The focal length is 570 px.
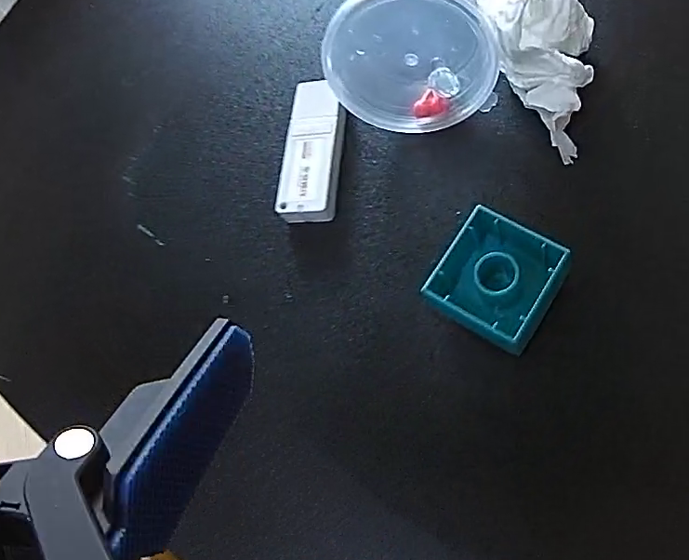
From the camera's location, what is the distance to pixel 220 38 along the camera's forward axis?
260 millimetres

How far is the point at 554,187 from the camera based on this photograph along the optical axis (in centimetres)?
18.1

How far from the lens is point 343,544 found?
0.168 meters

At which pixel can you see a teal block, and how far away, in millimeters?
(496,278), 161 millimeters

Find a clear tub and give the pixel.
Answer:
(410,62)

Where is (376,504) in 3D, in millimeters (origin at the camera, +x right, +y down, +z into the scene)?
(7, 70, 170)

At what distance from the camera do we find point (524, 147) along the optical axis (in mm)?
190

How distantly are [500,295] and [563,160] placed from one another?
0.187 feet

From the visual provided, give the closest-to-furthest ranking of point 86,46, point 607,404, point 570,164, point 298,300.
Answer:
point 607,404 < point 570,164 < point 298,300 < point 86,46

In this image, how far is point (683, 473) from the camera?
14.0cm

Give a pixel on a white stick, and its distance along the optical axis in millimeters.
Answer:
(312, 165), 203 millimeters

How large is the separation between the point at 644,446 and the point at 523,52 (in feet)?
0.424

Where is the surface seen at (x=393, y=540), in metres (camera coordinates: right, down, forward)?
(0.011, 0.081, 0.164)

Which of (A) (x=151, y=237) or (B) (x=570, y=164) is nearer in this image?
(B) (x=570, y=164)

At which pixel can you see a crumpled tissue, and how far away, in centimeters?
(540, 20), 16.8 centimeters

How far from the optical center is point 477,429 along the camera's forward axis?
167mm

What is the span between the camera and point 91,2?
31.9cm

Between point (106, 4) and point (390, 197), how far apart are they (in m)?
0.246

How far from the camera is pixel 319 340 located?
192 mm

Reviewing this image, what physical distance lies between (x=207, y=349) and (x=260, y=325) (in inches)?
3.71

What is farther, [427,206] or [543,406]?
[427,206]
